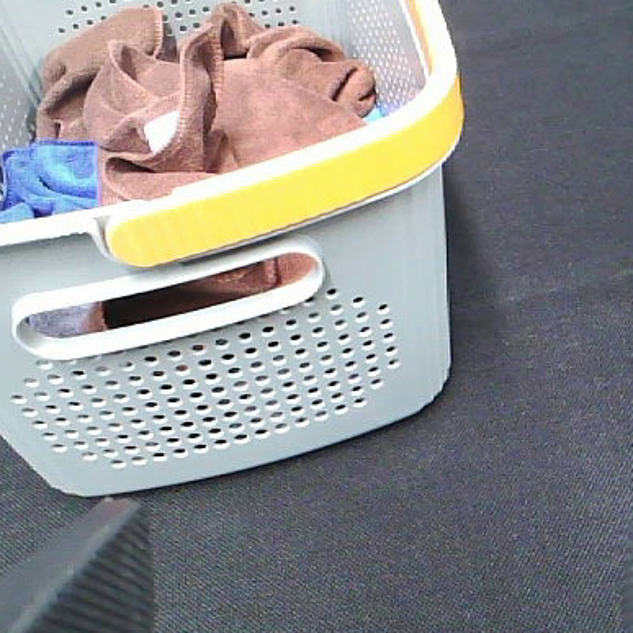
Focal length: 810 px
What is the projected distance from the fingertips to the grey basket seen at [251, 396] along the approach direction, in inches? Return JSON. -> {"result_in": 9.6}
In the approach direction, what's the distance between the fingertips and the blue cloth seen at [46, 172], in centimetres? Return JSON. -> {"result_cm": 38.8}
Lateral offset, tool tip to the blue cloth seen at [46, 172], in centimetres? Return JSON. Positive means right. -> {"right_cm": -19.6}
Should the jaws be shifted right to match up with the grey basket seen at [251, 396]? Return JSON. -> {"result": false}
